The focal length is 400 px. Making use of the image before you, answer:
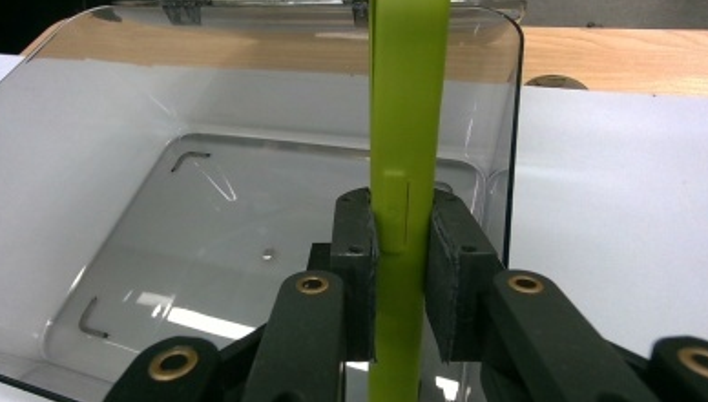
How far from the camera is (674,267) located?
0.185 m

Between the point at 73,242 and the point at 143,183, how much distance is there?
0.189 feet

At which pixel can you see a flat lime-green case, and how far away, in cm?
(409, 116), 8.4 cm

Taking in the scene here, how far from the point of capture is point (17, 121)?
195mm

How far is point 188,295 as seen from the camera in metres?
0.220

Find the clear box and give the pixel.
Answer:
(161, 218)

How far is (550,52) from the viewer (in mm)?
308

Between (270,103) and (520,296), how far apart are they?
263mm

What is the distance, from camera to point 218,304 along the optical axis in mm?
215

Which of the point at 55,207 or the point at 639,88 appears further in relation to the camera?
the point at 639,88

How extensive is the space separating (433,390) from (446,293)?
111 mm

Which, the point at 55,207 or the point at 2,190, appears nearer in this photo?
the point at 2,190

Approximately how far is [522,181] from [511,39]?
0.096 m

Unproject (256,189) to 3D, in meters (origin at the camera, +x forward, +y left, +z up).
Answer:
(0.254, 0.062, 0.008)

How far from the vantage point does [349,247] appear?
0.079m

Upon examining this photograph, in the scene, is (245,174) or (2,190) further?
(245,174)

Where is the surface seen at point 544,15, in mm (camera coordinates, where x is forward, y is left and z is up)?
(1261, -620, 603)

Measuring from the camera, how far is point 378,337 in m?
0.106

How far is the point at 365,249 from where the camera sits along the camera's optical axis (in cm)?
7.8
